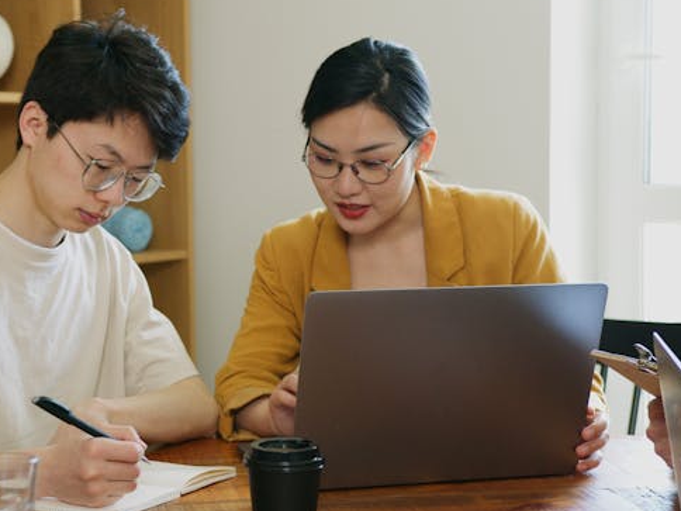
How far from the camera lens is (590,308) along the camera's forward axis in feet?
5.07

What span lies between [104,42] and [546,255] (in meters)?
0.83

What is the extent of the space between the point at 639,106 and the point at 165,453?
1915mm

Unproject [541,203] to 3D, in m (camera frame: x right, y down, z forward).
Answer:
(0.48, -0.13, 3.08)

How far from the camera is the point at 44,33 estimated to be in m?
3.08

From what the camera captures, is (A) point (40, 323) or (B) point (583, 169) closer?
(A) point (40, 323)

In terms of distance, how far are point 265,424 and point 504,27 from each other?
1.55m

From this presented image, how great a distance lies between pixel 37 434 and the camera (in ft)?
6.25

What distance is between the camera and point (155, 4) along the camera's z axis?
3408 millimetres

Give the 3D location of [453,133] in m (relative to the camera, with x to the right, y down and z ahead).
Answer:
(0.28, -0.30, 3.14)

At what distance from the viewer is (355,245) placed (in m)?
2.19

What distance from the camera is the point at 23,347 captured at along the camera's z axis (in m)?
1.88

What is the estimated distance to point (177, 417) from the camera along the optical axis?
183cm

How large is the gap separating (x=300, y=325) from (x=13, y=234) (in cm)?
52

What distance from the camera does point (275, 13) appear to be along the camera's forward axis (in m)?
3.34

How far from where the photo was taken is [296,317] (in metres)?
2.15

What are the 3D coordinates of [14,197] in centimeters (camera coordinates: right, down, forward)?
(-48, -9, 186)

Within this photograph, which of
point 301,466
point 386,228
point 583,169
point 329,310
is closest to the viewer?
point 301,466

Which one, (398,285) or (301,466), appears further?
(398,285)

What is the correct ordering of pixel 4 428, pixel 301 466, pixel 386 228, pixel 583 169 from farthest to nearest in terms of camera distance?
1. pixel 583 169
2. pixel 386 228
3. pixel 4 428
4. pixel 301 466

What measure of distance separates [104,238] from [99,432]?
67cm

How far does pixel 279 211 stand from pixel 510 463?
186cm

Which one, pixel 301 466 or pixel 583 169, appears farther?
pixel 583 169
